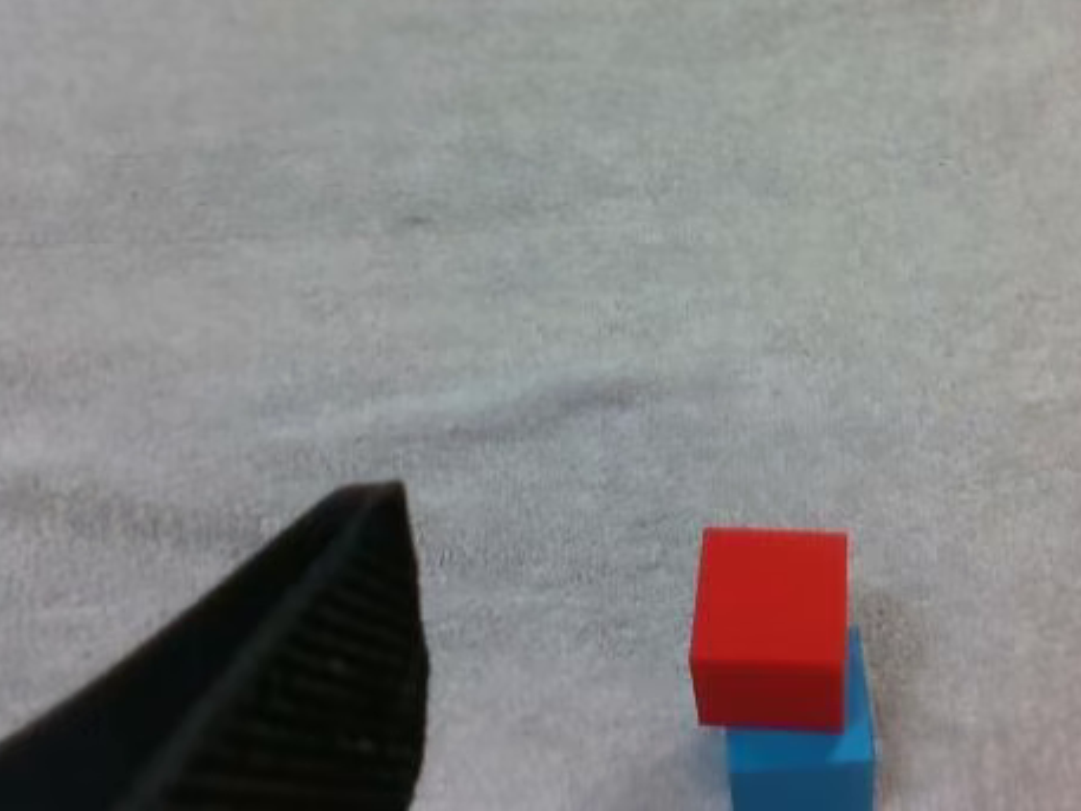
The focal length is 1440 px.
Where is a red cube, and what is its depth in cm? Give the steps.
Pixel: (772, 587)
Edges: (765, 727), (773, 531)
Span in the image = sqrt((773 - 765)^2 + (727 - 531)^2) = 196 px
Physical span: about 4.9 cm
Depth = focal length * physical span / span in the image = 1440 * 4.9 / 196 = 36.0 cm
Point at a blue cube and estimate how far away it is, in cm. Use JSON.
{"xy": [777, 769], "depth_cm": 36.6}
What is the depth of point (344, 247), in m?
0.54
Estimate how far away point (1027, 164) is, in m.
0.56
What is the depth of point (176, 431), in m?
0.49
